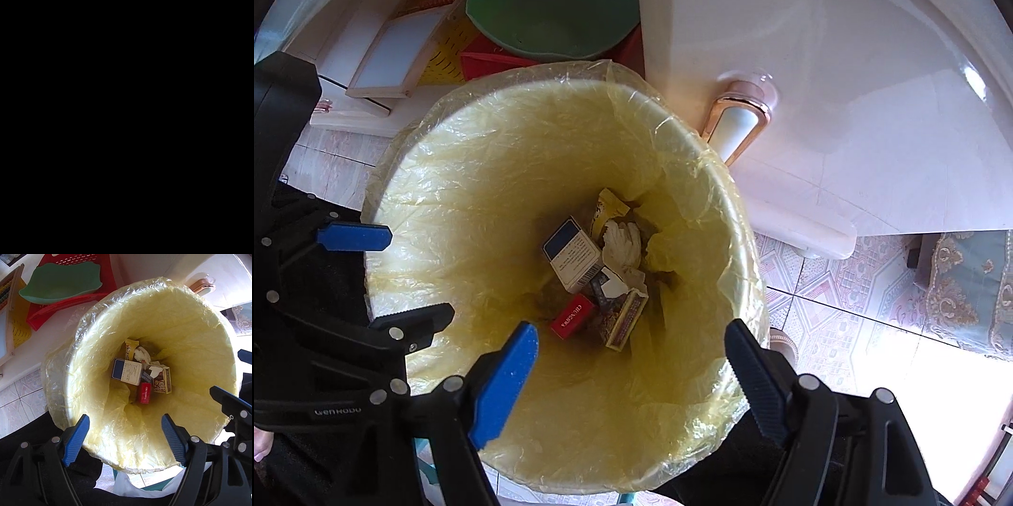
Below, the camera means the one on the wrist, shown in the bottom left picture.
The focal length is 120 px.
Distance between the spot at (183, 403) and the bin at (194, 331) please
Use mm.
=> Best guess: 158 mm.
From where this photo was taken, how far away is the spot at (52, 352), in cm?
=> Around 9.8 cm.
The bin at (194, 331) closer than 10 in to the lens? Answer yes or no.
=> yes
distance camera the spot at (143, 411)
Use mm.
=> About 254 mm.
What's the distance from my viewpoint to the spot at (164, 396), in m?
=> Depth: 0.300 m.
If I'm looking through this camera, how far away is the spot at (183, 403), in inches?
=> Looks like 9.6 in.
